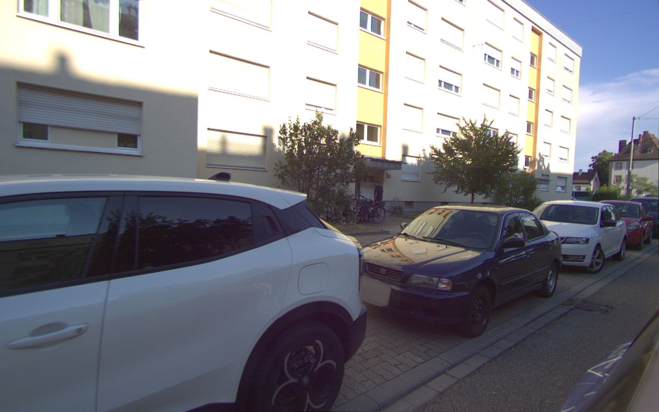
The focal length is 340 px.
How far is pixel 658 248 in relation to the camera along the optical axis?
35.8ft

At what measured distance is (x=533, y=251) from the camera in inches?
183

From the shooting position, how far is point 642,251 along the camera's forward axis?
998cm

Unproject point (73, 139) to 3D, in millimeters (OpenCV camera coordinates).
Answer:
(-6425, -1533, 8699)

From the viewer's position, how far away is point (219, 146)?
13.0 metres

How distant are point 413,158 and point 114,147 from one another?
15107 mm

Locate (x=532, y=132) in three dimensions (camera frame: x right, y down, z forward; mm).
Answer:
(17566, -5688, 28819)

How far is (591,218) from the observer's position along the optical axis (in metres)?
8.45

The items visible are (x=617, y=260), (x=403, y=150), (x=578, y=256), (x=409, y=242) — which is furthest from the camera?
(x=403, y=150)

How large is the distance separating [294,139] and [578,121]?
33887 mm

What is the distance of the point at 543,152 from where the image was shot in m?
29.4

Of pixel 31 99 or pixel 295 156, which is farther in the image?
pixel 295 156

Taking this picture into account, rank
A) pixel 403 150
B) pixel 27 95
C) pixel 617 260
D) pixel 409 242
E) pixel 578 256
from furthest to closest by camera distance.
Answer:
pixel 403 150, pixel 617 260, pixel 27 95, pixel 578 256, pixel 409 242

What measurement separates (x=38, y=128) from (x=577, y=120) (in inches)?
1614

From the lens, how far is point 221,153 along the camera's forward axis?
13.0 meters

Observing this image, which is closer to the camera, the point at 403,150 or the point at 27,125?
the point at 27,125

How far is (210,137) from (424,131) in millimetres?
12413

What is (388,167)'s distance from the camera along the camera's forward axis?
17.7 metres

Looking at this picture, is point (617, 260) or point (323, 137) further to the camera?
point (323, 137)

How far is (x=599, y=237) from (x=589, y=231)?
209 millimetres

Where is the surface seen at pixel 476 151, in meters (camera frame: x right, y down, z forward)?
(7.01, -2.24, 15.75)

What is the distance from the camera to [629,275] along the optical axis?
22.8 feet

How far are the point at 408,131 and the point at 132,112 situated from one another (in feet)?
46.1
